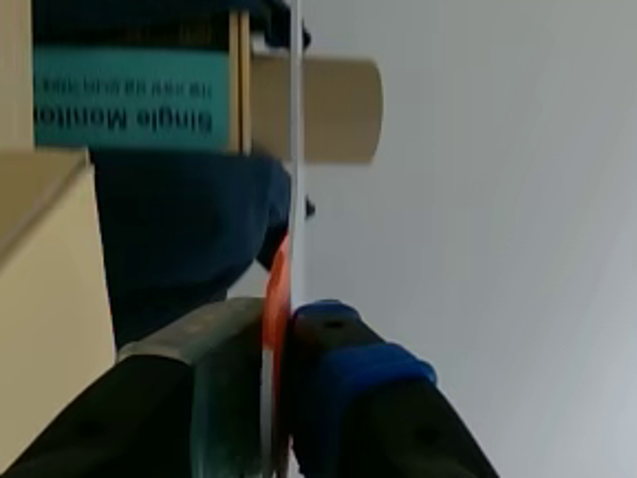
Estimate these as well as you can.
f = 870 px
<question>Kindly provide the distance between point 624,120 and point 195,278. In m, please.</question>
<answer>0.800 m</answer>
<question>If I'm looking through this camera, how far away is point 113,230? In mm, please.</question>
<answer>572 mm</answer>
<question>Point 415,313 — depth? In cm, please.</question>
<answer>147.5 cm</answer>
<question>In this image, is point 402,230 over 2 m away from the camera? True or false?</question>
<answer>false</answer>
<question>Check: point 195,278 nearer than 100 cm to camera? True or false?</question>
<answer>true</answer>
